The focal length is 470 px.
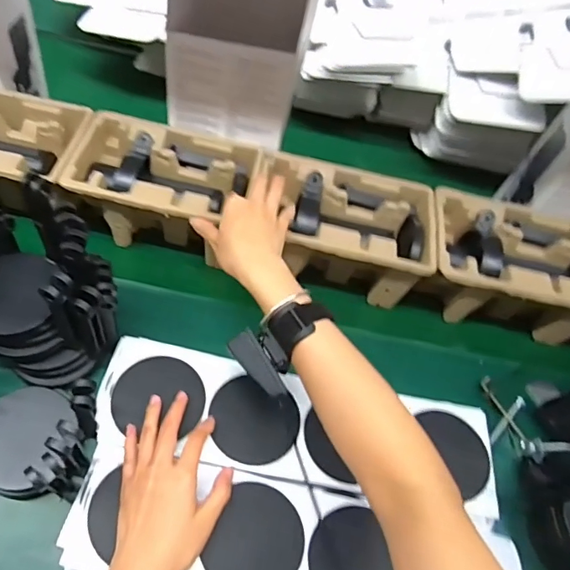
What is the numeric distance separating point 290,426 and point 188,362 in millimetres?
128

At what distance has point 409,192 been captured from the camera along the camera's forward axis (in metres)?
0.649

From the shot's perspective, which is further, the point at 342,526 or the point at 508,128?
the point at 508,128

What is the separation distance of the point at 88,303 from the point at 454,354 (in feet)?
1.533

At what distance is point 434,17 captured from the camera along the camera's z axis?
0.929 metres

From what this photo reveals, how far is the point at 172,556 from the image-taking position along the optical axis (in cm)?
36.0

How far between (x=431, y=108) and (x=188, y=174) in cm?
45.4

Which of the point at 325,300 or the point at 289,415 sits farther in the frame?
the point at 325,300

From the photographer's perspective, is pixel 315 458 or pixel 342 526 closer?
pixel 342 526

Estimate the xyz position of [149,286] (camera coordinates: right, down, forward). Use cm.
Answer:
(-18.6, 0.3, 62.4)

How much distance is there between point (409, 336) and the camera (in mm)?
673

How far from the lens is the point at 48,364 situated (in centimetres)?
47.8

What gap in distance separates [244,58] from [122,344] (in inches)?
14.04

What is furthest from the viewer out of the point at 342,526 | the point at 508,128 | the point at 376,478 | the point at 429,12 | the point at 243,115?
the point at 429,12

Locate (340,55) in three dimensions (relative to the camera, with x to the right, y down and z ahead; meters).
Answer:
(0.087, -0.379, 0.813)

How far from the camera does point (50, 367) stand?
48.0cm

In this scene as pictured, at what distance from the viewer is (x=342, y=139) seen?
2.949 ft

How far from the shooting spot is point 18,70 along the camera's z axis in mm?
631

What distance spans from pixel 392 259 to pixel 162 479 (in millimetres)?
347

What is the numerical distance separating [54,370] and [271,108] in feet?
1.320

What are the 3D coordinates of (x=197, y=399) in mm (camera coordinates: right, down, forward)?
(-93, 120, 479)

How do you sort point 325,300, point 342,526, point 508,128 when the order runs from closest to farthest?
1. point 342,526
2. point 325,300
3. point 508,128

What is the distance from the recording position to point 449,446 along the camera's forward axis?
1.681 feet
